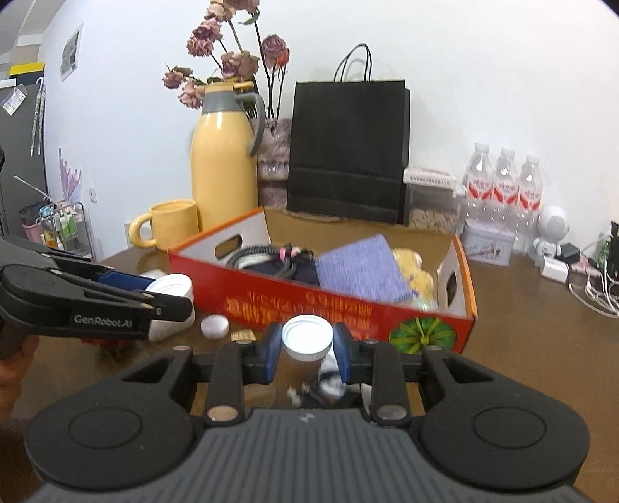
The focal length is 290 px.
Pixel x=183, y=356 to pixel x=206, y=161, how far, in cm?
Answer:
49.8 cm
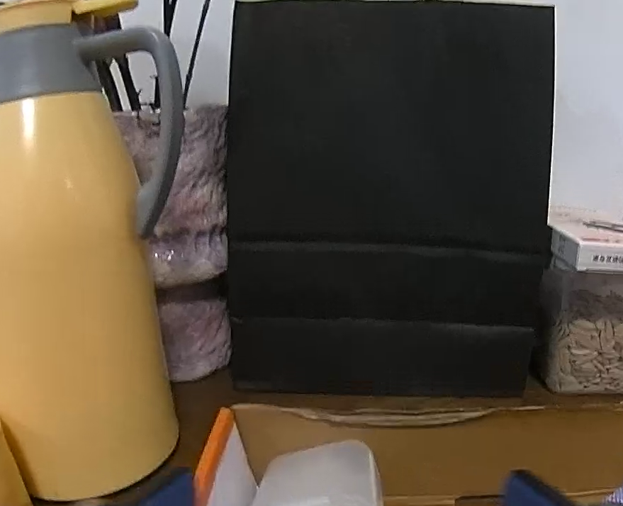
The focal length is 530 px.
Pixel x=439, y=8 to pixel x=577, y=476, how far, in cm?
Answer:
34.5 cm
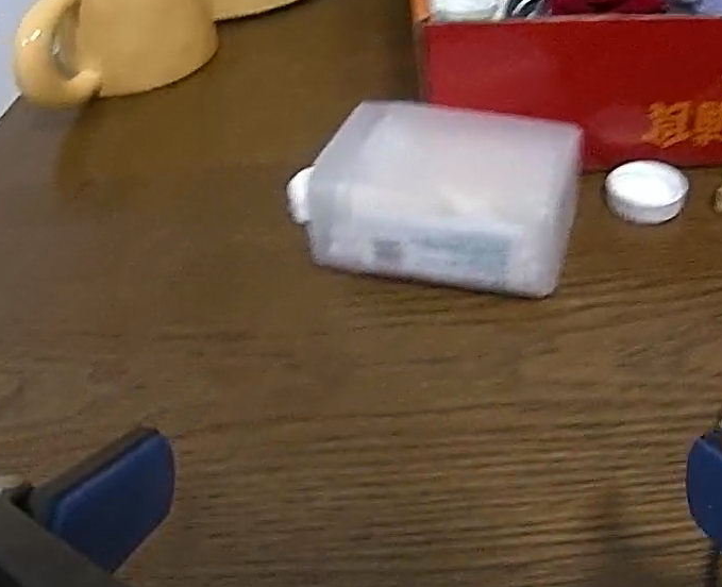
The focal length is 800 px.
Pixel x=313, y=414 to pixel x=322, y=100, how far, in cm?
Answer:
20.1 cm
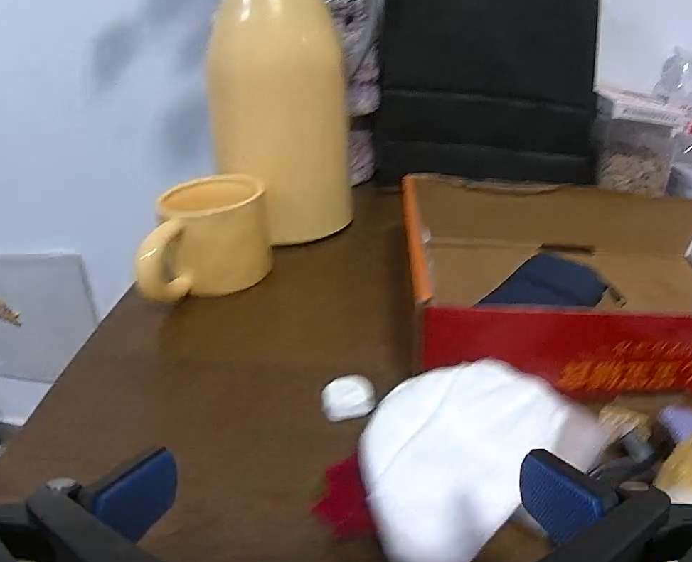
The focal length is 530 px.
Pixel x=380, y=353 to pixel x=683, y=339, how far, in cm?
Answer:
20.2 cm
